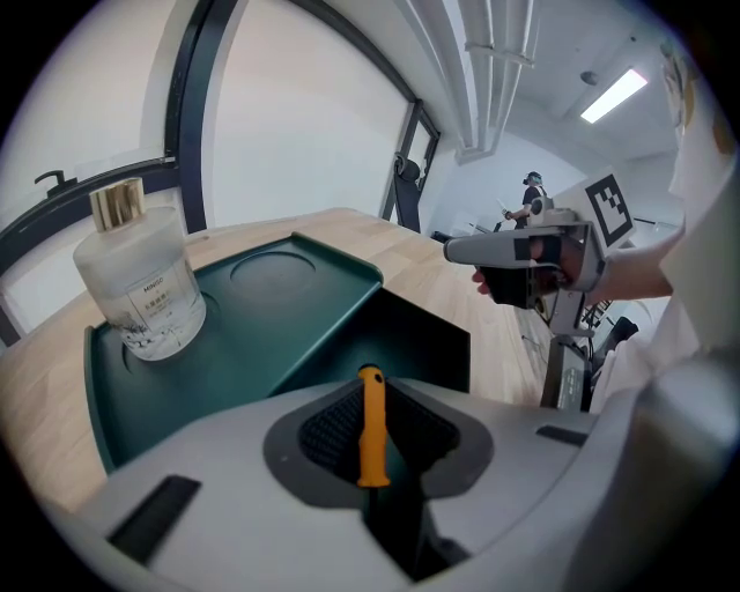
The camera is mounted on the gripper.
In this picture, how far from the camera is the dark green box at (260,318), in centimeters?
10.8

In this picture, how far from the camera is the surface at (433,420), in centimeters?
6.7

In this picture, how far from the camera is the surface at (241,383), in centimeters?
7.4

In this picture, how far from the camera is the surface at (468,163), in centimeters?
222.4

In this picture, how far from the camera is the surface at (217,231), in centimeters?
32.3

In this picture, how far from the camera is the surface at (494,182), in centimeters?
217.3

